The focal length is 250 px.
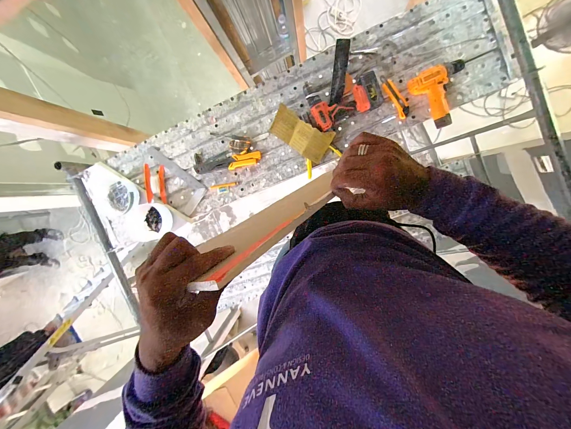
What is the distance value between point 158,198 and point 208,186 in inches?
9.30

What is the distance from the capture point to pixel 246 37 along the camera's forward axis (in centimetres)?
121.4

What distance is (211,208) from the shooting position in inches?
41.72

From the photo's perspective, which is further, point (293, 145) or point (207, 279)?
point (293, 145)

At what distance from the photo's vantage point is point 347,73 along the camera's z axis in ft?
3.01

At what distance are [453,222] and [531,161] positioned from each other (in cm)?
182.0

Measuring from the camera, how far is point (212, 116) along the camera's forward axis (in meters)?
1.00

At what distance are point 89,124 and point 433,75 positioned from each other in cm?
151.0

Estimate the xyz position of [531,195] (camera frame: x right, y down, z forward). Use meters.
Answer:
(1.627, -0.129, 1.630)

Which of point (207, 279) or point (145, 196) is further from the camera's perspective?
point (145, 196)

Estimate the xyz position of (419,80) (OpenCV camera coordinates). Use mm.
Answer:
(470, -471, 864)

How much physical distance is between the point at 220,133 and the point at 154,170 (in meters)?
0.33

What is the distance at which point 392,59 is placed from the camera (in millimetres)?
905

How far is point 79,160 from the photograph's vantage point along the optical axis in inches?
78.98

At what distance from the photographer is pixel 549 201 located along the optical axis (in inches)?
60.61

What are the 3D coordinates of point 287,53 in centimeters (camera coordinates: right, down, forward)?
(0.7, -95.2, 145.3)

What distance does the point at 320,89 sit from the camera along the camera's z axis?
0.93 meters

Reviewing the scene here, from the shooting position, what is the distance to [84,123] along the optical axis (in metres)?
1.18

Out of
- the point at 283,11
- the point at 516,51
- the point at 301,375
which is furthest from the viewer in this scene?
the point at 283,11

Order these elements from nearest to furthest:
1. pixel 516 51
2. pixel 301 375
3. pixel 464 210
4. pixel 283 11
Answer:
pixel 301 375 < pixel 464 210 < pixel 516 51 < pixel 283 11

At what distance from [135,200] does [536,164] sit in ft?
7.45

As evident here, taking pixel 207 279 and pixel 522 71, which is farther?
pixel 522 71

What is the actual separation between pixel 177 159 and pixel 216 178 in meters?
0.18
